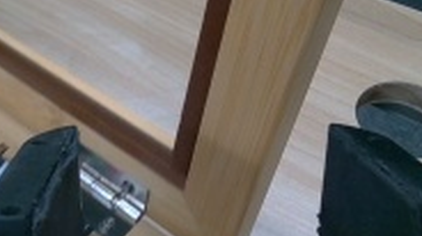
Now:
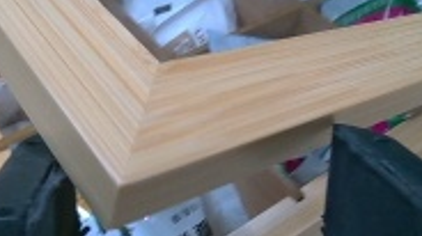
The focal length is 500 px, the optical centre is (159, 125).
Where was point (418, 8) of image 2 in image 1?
hidden
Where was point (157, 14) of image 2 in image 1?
out of view
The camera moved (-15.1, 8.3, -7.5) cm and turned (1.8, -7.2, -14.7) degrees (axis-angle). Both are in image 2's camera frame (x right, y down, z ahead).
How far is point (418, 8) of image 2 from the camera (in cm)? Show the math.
In image 1: hidden, so can't triangulate
Depth: about 23.5 cm
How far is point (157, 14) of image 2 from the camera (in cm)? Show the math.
In image 1: out of view, so can't triangulate
Depth: about 23.2 cm
